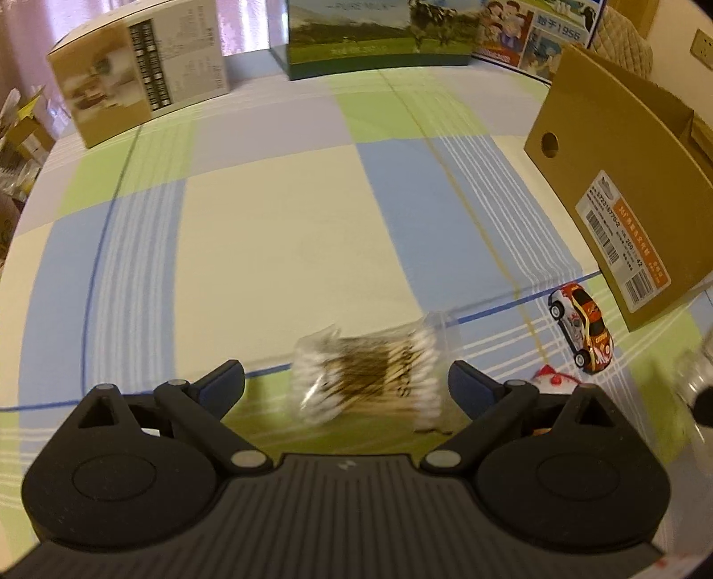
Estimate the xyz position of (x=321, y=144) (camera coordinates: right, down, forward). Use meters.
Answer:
(-0.023, -0.118, 0.264)

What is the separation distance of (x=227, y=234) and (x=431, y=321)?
0.469ft

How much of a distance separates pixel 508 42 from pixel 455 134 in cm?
28.6

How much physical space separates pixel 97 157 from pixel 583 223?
1.541 feet

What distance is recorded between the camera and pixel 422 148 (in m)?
0.270

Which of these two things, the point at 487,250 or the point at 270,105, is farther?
the point at 270,105

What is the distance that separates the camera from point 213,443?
64 millimetres

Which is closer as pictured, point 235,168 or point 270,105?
point 235,168

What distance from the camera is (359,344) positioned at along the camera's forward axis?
15.5 cm

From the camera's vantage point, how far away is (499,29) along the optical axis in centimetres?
35.5

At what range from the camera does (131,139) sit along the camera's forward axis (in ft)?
0.882

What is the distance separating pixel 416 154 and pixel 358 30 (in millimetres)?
186

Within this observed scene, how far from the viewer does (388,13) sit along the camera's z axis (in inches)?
11.24

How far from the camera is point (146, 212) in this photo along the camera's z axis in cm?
22.0

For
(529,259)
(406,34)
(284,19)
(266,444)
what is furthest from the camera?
(406,34)

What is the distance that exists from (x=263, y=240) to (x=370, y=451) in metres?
0.144

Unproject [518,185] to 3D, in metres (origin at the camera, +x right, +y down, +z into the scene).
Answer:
(0.149, -0.087, 0.256)

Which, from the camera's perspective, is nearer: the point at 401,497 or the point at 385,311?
the point at 401,497

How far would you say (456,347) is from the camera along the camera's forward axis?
0.594 ft

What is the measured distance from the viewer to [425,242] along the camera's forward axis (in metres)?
0.217

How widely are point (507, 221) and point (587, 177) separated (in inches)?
3.38

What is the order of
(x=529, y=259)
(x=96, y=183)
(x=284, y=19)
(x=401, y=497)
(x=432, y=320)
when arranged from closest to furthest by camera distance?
1. (x=401, y=497)
2. (x=432, y=320)
3. (x=529, y=259)
4. (x=96, y=183)
5. (x=284, y=19)

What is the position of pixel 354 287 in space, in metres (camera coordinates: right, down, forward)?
(0.003, 0.002, 0.197)
